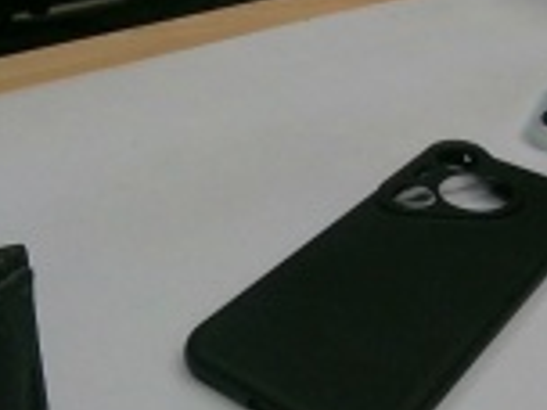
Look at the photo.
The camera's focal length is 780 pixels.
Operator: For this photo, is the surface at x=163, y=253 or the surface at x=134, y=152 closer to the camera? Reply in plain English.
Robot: In this photo, of the surface at x=163, y=253 and the surface at x=134, y=152, the one closer to the camera is the surface at x=163, y=253.
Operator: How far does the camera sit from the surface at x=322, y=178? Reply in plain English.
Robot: Looking through the camera, the surface at x=322, y=178 is about 34.2 cm away.
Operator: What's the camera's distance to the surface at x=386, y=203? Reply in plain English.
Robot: The distance between the lens and the surface at x=386, y=203 is 30.3 cm.
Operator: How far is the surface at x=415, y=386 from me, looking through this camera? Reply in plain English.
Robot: The camera is separated from the surface at x=415, y=386 by 22.6 cm.
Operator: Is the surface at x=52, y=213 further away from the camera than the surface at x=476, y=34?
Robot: no
